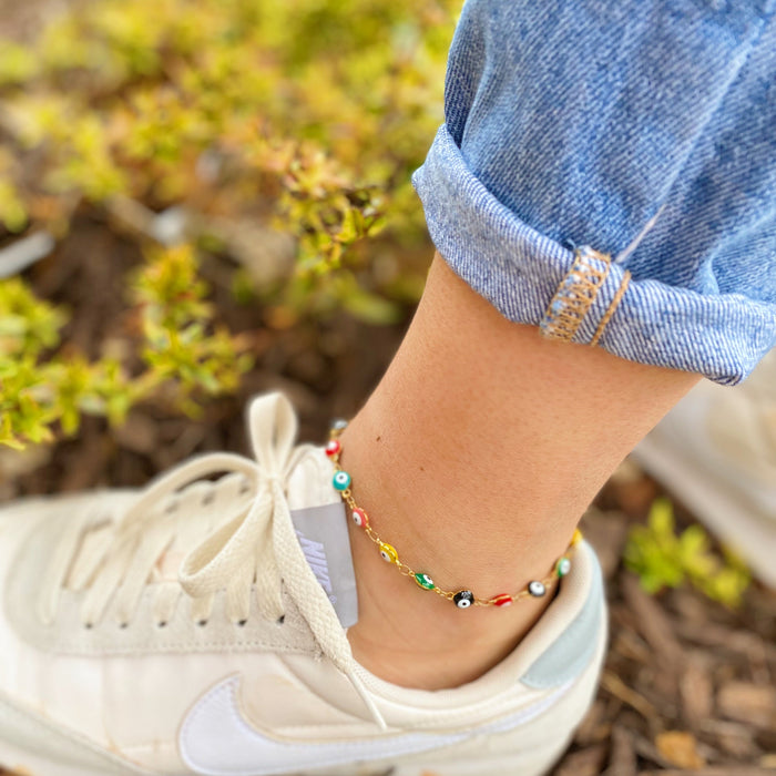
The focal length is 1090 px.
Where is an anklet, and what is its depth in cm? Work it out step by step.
Location: (424, 578)
Edges: (333, 485), (541, 595)
Apparent span = √((541 − 333)² + (595 − 485)²) = 235 px
True span ≈ 7.5 cm
Depth = focal length × true span ÷ apparent span = 1090 × 7.5 ÷ 235 = 34.8 cm
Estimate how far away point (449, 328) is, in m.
0.302
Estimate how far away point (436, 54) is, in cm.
46.2
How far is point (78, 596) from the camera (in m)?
0.400
